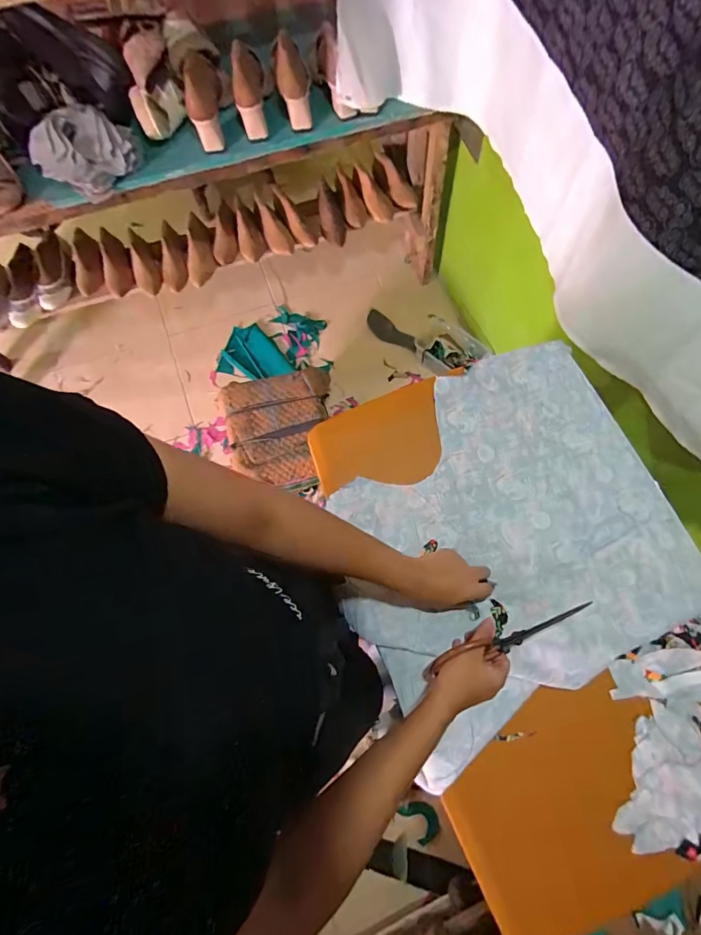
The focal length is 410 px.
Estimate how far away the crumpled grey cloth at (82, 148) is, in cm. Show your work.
Edge pixels: (38, 123), (124, 177)
Actual span ≈ 21.6 cm
Apparent span = √((124 − 38)² + (177 − 123)²) = 102 px
Distance = focal length × actual span ÷ apparent span = 410 × 21.6 ÷ 102 = 86.8 cm
